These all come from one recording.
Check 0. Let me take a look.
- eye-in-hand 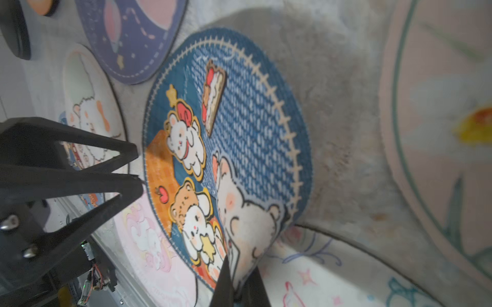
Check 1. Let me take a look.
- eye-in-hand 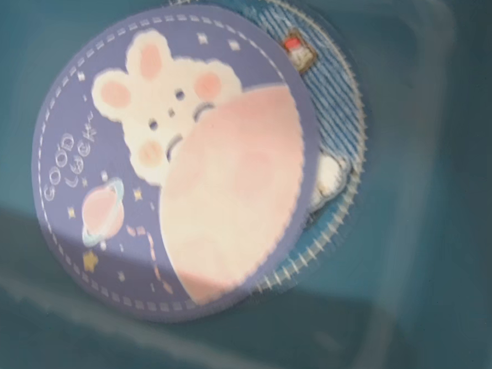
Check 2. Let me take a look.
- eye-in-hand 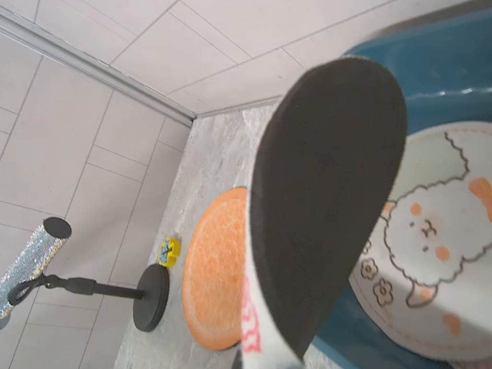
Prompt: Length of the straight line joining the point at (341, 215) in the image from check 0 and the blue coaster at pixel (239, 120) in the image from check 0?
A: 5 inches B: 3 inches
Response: B

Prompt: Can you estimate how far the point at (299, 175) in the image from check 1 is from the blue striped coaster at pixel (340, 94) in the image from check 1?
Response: 2 inches

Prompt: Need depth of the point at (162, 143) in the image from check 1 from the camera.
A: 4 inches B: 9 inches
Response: B

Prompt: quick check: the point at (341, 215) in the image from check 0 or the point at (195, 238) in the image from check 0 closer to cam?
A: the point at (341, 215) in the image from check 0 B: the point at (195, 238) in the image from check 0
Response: A

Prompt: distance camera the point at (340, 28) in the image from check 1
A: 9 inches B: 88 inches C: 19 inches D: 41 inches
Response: A

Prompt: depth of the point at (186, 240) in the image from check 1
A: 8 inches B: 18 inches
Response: A

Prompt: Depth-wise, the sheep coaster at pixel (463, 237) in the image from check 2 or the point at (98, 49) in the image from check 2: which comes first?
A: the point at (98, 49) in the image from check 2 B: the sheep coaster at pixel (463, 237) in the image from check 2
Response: B

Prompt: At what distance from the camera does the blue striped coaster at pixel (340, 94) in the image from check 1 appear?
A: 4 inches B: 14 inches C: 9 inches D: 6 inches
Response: C

